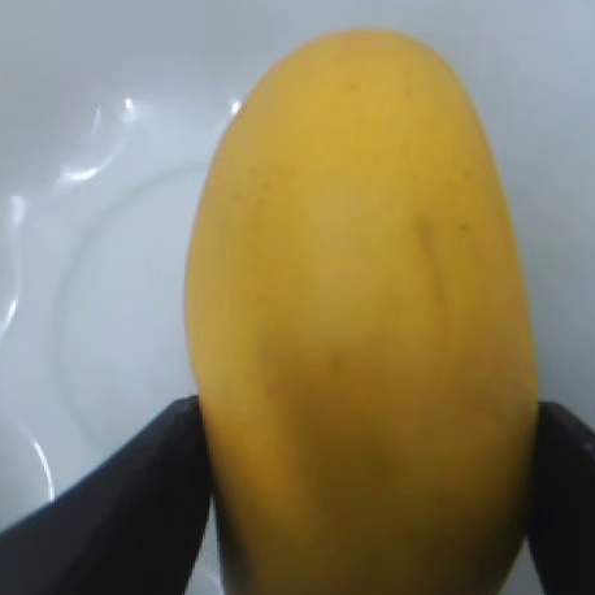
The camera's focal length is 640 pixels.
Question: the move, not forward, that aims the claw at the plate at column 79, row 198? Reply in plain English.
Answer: Needs 3.0 inches left and 1.2 inches up to point at the plate at column 79, row 198.

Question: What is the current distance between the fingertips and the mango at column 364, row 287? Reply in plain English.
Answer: It measures 1.8 inches.

